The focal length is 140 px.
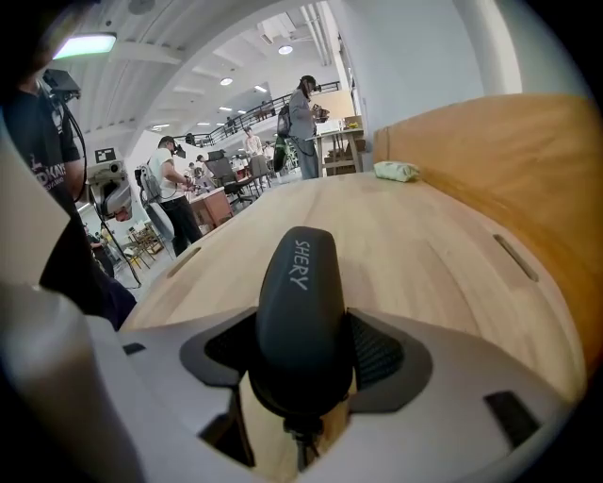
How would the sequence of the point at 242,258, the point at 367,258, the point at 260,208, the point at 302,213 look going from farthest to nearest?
1. the point at 260,208
2. the point at 302,213
3. the point at 242,258
4. the point at 367,258

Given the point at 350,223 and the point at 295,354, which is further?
the point at 350,223

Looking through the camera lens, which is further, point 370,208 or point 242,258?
point 370,208

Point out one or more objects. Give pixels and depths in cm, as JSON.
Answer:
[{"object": "small green packet", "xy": [396, 171], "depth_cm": 43.1}, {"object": "case", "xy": [301, 293], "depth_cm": 9.4}]

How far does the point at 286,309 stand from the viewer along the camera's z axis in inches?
3.41

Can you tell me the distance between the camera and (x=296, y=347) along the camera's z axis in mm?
74

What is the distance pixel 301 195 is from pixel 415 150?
543 mm

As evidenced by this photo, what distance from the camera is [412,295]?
0.406ft

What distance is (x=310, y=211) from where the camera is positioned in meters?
0.368

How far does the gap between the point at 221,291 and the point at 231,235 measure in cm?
20.3

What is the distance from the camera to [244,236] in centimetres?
33.5

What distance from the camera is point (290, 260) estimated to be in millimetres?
109

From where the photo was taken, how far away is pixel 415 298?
0.393ft

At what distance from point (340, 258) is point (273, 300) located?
134 mm

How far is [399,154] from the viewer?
24.27 inches

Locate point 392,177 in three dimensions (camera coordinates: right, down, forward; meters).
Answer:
(0.337, -0.231, 0.454)

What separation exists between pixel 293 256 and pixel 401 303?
122 mm

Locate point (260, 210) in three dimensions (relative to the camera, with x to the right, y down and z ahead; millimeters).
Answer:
(-146, -100, 477)
